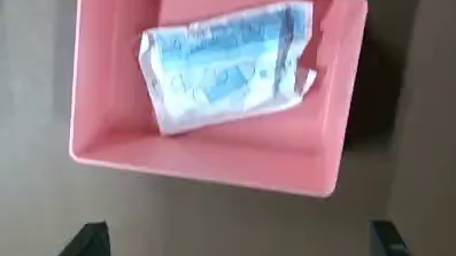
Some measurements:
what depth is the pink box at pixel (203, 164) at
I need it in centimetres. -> 55.9
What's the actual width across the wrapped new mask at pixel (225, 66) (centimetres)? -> 13.8
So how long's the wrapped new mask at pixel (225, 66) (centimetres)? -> 21.3
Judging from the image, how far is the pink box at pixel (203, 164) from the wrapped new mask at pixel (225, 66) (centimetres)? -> 12.8
